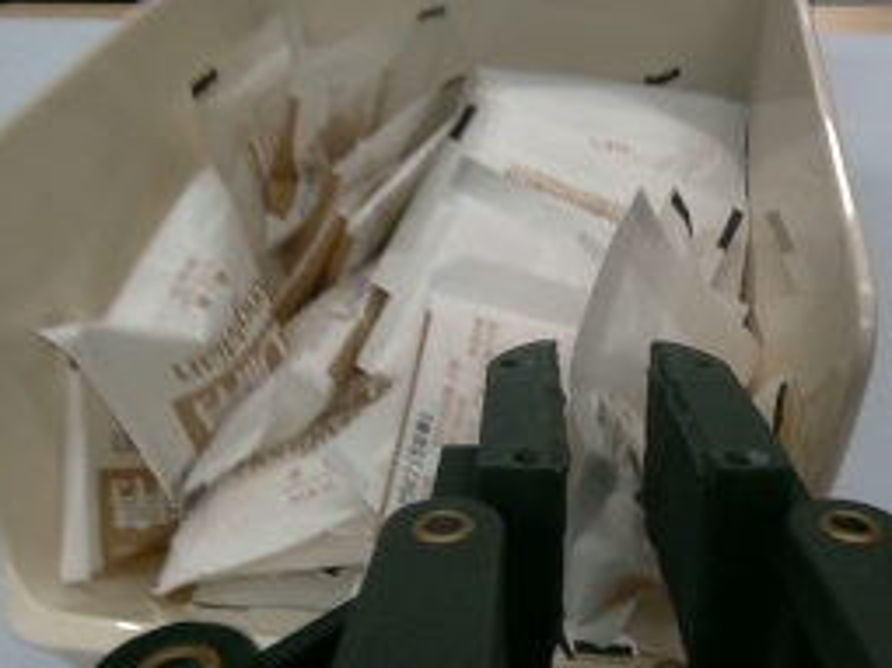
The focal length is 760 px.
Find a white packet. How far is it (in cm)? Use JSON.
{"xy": [180, 351], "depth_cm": 14.6}
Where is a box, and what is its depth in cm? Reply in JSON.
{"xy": [8, 250], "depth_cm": 12.9}
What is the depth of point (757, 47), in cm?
17.9
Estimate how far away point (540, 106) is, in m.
0.18
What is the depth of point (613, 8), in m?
0.18
